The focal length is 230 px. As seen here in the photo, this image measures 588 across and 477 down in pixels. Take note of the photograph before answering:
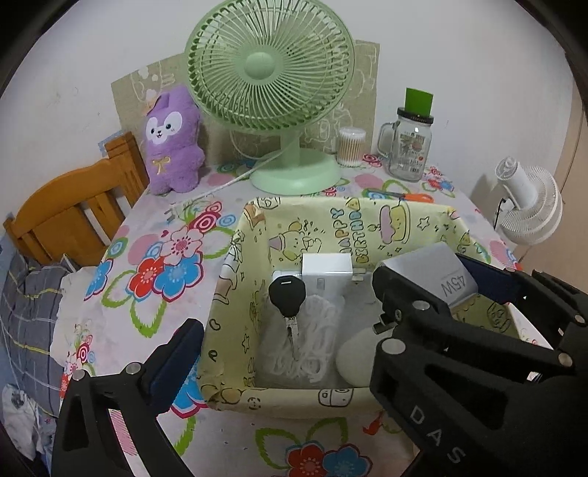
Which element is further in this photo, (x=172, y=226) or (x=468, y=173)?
(x=468, y=173)

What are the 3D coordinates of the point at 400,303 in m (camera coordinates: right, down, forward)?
(0.042, 0.019, 0.084)

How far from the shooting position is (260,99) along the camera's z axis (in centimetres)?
21.9

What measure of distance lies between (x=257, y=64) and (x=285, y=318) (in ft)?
0.86

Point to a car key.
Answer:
(287, 294)

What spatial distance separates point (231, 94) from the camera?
0.21 meters

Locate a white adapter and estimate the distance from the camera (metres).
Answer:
(326, 270), 0.196 metres

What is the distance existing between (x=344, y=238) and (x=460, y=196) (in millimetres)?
353

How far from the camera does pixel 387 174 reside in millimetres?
411

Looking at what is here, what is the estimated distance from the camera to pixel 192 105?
1.067 feet

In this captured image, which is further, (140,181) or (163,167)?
(140,181)

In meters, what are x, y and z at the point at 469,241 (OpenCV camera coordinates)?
(0.145, -0.012, 0.148)

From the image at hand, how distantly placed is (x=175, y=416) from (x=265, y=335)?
0.12 meters

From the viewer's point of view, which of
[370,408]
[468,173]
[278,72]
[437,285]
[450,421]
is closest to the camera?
[450,421]

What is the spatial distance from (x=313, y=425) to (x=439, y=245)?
16.5 centimetres

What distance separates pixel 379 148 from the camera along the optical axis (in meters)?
0.46

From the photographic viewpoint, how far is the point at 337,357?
17.3 cm

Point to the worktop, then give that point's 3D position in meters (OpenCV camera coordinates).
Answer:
(121,294), at (-0.236, 0.051, 0.236)

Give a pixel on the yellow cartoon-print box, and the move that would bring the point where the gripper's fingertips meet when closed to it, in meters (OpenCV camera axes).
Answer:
(235, 301), offset (-0.037, -0.007, 0.004)

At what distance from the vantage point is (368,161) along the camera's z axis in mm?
449

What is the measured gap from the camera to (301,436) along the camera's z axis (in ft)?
0.46
